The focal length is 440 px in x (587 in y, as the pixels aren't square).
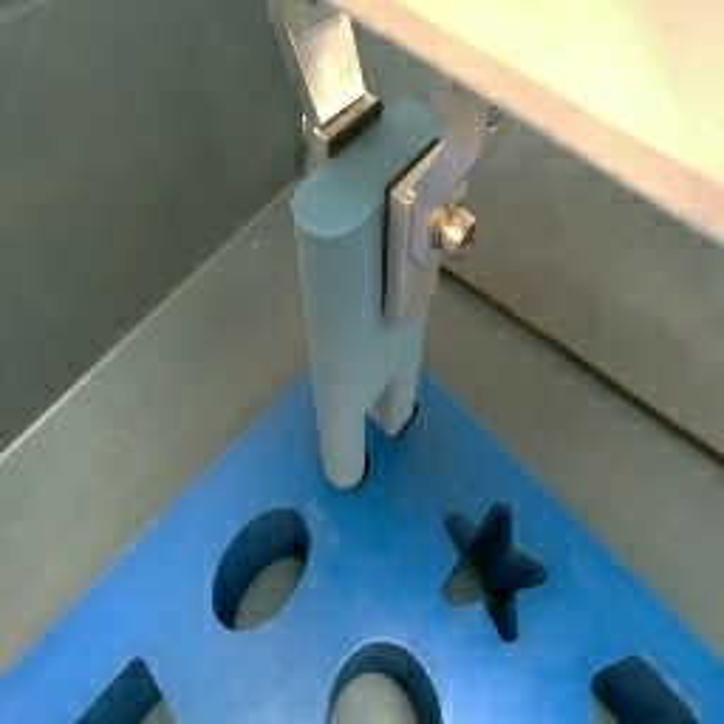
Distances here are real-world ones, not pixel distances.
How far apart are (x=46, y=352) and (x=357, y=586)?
0.220 m

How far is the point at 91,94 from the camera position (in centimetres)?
25.3

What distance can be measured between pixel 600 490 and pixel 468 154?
227 mm

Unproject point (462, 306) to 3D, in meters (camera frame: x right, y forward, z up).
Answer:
(0.082, 0.332, 0.031)

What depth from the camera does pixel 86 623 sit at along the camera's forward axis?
0.171 metres

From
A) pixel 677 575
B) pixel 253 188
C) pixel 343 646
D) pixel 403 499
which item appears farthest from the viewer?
pixel 253 188

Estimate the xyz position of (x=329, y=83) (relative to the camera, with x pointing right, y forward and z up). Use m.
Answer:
(-0.007, 0.121, 0.058)

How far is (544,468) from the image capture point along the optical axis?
270mm

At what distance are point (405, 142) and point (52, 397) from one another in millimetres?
261

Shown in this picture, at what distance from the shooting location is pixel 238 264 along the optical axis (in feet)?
1.120

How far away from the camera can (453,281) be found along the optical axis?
0.345 m

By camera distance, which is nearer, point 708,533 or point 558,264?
point 708,533

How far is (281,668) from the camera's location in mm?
167

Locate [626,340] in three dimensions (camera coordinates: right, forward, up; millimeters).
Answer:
(182, 292, 11)

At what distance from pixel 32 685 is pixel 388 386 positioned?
158mm

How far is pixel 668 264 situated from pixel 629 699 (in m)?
0.198

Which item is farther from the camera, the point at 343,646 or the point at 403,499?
the point at 403,499

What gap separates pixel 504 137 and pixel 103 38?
26.3cm

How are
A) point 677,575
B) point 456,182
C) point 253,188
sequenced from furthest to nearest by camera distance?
point 253,188, point 677,575, point 456,182

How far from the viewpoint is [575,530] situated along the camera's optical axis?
199 mm

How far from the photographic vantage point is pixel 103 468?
0.256 metres

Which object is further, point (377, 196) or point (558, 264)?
point (558, 264)

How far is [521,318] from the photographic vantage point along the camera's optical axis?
0.323 metres
